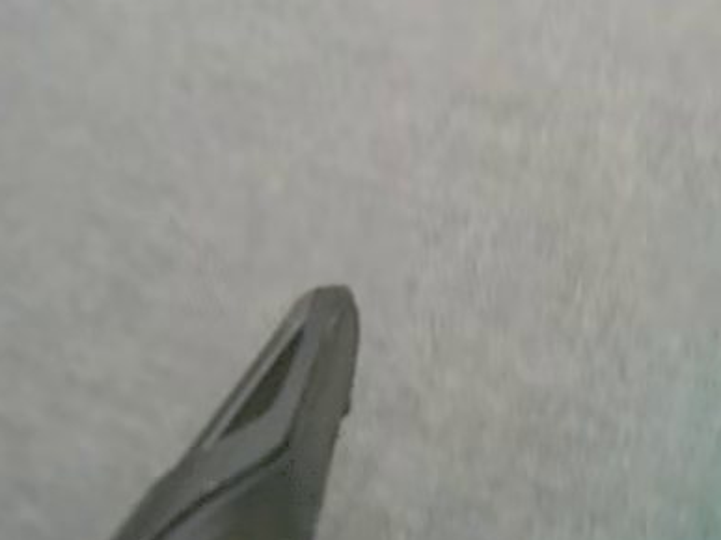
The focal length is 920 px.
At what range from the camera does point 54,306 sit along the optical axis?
0.137m

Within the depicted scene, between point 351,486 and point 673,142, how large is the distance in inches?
3.43

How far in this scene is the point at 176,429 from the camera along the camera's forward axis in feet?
0.397

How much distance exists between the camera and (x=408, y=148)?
0.520 ft

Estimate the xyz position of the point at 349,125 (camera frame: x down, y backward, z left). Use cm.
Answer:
(-2.5, -16.3, 0.2)

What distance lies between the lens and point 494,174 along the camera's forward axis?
0.153 meters

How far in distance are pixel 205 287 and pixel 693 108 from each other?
0.312ft

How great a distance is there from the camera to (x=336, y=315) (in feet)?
0.344

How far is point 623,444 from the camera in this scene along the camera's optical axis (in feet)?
0.375

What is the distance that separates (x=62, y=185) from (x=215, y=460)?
84mm

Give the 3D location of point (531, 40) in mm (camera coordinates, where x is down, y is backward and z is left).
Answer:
(-47, -184, -35)

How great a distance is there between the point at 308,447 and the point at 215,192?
0.070 metres

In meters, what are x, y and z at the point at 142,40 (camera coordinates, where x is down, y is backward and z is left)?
(-0.045, -0.186, 0.041)

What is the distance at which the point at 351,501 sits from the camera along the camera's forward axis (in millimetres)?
112

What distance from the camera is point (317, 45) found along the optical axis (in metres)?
0.183

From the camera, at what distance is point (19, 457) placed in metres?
0.120

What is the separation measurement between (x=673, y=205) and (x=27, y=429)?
0.099 metres
